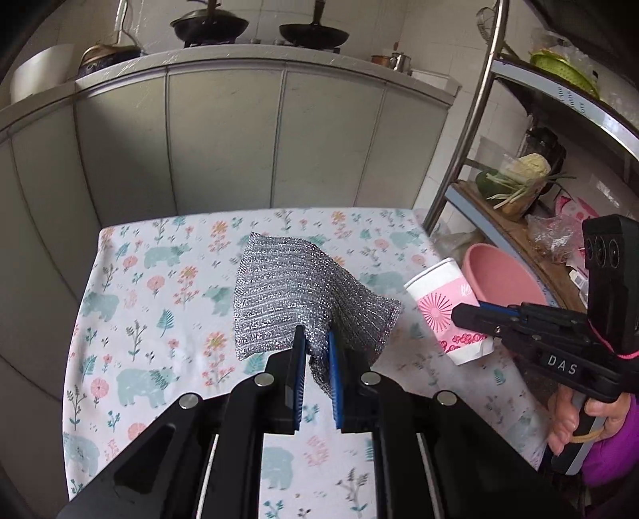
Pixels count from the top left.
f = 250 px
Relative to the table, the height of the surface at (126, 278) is 0.0 in.
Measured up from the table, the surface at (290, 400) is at 4.9 in.
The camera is 8.2 in above the table.
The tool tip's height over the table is 3.6 in.
